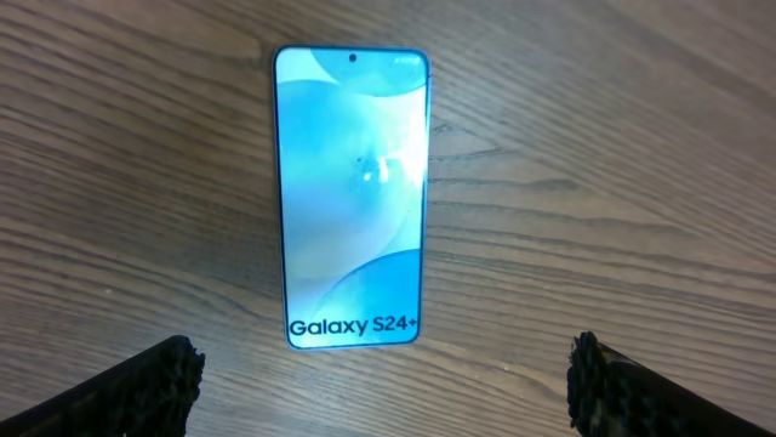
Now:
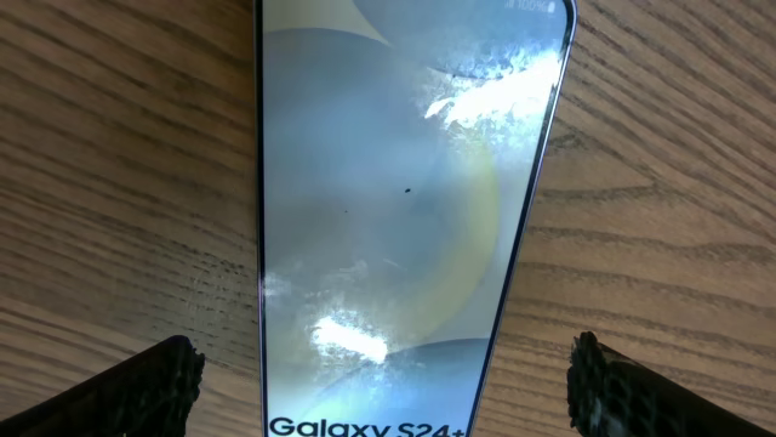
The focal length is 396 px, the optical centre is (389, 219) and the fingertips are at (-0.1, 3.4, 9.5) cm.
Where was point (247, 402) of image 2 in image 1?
[273, 318]
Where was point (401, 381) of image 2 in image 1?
[370, 286]
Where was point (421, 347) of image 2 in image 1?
[379, 259]
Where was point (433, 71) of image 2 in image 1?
[363, 95]
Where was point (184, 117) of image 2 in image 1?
[231, 131]
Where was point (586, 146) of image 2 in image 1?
[454, 129]
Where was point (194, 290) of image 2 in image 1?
[237, 238]
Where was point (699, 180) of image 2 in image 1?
[521, 143]
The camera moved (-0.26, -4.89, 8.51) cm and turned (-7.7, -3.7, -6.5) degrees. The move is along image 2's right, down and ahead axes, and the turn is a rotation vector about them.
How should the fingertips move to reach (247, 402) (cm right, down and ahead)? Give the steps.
Same point in image 1: (273, 318)
Lens distortion: small
Without the rotation = (273, 318) rotated by (7.7, 3.7, 6.5) degrees = (295, 250)
Disparity in y = 250 - 402 = -152 px
Pixels from centre = 250 - 219 = 31 px
Depth = (focal length * move down - pixels from centre * move ahead) / disparity = (396 * (-4.89) - 31 * 8.51) / (-152) = (-1936.44 - 263.81) / (-152) = -2200.25 / (-152) = 14.5 cm
Right of the camera = (x - centre x) * depth / focal length = (247 - 389) * 14.5 / 396 = -5.2 cm
Down from the camera = (y - centre y) * depth / focal length = (402 - 219) * 14.5 / 396 = 6.7 cm
From the fingertips = (right, down, depth) - fingertips = (-5.2, 6.7, 14.5) - (-0.1, 3.4, 9.5) = (-5.1, 3.3, 5.0) cm
Would closing now pinch that exact spot? no
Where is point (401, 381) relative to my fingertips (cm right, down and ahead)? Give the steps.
Same point in image 1: (370, 286)
Lens distortion: small
Without the rotation = (370, 286) rotated by (7.7, 3.7, 6.5) degrees = (391, 231)
Disparity in y = 231 - 381 = -150 px
Pixels from centre = 231 - 219 = 12 px
Depth = (focal length * move down - pixels from centre * move ahead) / disparity = (396 * (-4.89) - 12 * 8.51) / (-150) = (-1936.44 - 102.12) / (-150) = -2038.56 / (-150) = 13.6 cm
Right of the camera = (x - centre x) * depth / focal length = (401 - 389) * 13.6 / 396 = 0.4 cm
Down from the camera = (y - centre y) * depth / focal length = (381 - 219) * 13.6 / 396 = 5.6 cm
From the fingertips = (right, down, depth) - fingertips = (0.4, 5.6, 13.6) - (-0.1, 3.4, 9.5) = (0.5, 2.2, 4.1) cm
Would closing now pinch that exact spot? no
